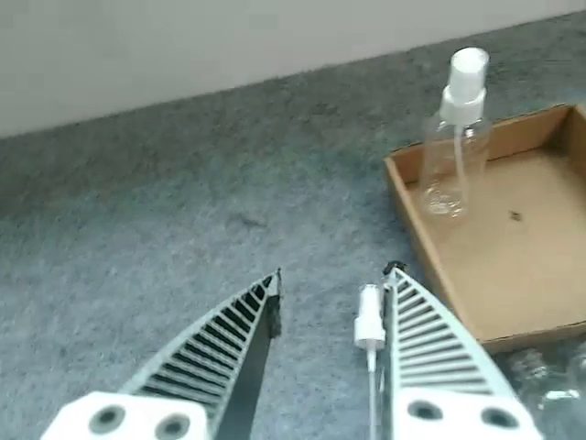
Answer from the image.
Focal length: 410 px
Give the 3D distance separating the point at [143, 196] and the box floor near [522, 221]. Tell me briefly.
It's about 0.332 meters.
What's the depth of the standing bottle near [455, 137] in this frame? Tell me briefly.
I'd estimate 0.256 meters.
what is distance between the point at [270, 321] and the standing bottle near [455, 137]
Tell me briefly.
0.187 meters or so.
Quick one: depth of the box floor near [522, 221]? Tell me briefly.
Roughly 0.312 meters from the viewpoint.
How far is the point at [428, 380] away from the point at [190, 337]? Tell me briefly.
Looks like 0.055 meters.
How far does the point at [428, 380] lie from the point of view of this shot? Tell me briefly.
Its depth is about 0.085 meters.
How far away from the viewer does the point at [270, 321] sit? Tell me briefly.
Maybe 0.125 meters.
